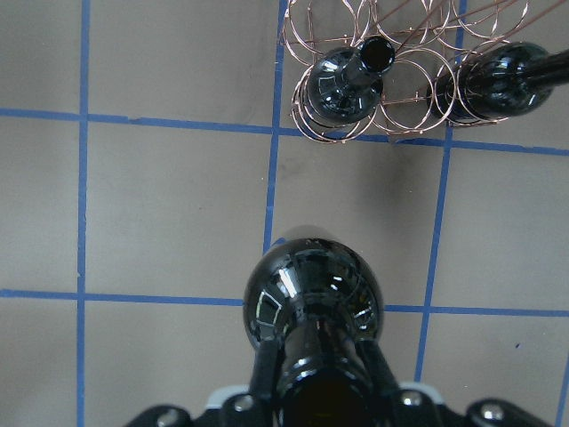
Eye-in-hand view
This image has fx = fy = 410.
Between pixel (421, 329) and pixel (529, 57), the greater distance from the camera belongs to pixel (421, 329).
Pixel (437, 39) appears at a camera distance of 0.540 m.
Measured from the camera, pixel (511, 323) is 0.607 m away.
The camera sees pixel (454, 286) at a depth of 0.592 m.
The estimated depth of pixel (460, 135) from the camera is 0.561 m.
